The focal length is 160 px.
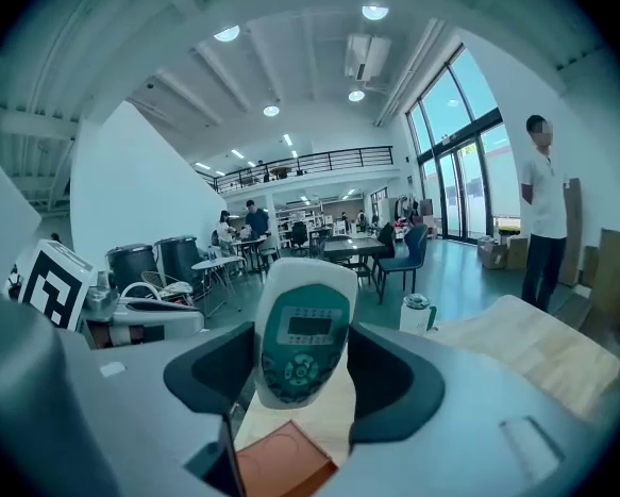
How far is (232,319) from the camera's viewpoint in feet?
5.461

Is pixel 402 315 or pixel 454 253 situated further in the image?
pixel 454 253

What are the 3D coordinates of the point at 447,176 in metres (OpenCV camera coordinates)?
(3.605, -1.882, 3.298)

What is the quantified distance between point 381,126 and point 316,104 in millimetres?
2527

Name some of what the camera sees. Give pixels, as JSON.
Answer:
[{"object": "orange-brown box", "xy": [275, 467]}, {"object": "remote control", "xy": [300, 329]}]

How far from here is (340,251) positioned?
1.523m

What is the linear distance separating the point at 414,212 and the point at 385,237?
11.505ft

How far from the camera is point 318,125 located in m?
5.018

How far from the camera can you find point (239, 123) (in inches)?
193.92

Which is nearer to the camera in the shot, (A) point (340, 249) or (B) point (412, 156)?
(A) point (340, 249)

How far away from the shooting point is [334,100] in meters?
4.584

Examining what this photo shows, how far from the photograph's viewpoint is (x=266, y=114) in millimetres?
4255

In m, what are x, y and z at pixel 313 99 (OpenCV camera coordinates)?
(0.158, -5.369, 4.587)

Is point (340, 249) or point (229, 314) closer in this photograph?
point (340, 249)

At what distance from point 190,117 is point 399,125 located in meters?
7.439

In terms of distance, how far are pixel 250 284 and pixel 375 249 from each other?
225.6 cm

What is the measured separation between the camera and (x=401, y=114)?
155.85 inches

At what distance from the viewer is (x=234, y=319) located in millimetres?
1658
